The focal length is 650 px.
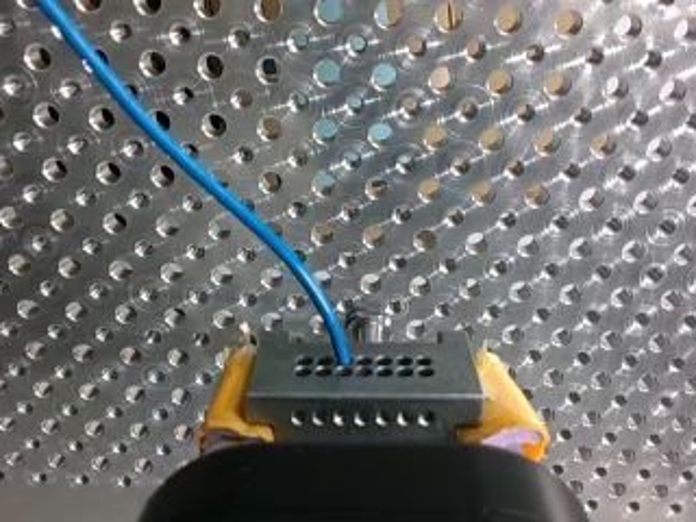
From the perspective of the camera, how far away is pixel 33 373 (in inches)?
11.27

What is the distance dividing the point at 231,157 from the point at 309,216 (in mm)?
36

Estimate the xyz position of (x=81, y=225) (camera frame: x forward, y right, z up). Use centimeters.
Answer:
(25.7, -10.4, 1.4)

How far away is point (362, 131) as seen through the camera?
0.239 m

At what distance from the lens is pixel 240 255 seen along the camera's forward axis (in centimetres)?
26.3

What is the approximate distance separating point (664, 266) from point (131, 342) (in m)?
0.220

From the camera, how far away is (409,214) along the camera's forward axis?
0.829 ft

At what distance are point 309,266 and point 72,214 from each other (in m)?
0.093

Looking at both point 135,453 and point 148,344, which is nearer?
point 148,344

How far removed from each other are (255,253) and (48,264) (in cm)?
8.3

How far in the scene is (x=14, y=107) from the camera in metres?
0.239

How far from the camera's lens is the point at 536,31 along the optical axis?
22.3cm

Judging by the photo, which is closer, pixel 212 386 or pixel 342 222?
pixel 342 222

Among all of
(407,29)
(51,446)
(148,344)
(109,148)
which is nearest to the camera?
(407,29)

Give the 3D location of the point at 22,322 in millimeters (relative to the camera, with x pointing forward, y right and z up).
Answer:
(276, -136, -26)

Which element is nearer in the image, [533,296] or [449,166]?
[449,166]

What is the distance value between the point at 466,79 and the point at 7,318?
8.19 inches

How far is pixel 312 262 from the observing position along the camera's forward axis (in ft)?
0.856

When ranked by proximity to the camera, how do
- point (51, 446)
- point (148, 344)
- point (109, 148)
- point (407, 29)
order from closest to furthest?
1. point (407, 29)
2. point (109, 148)
3. point (148, 344)
4. point (51, 446)

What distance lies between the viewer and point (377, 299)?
0.875ft

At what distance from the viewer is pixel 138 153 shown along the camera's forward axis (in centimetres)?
24.7

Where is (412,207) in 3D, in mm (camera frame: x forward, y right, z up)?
(250, 25, 20)

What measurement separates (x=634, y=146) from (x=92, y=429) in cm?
25.8
